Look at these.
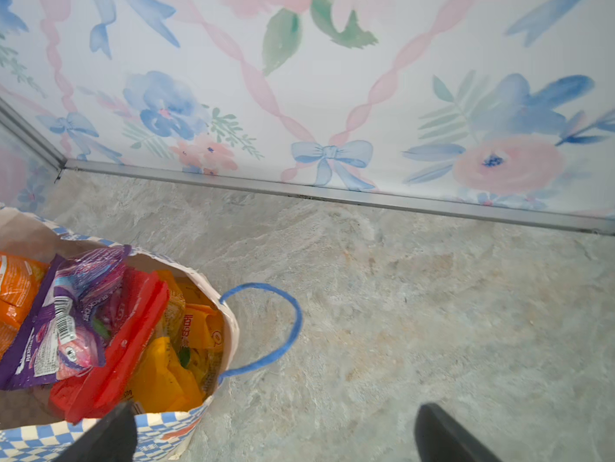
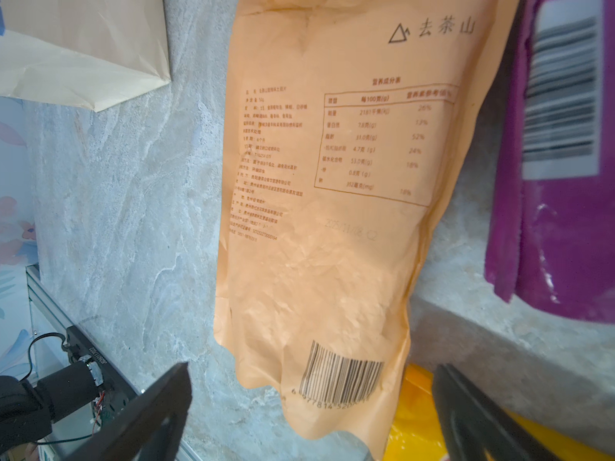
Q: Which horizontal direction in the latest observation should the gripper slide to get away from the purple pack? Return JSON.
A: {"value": "left"}
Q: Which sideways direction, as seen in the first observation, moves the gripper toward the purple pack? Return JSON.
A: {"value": "left"}
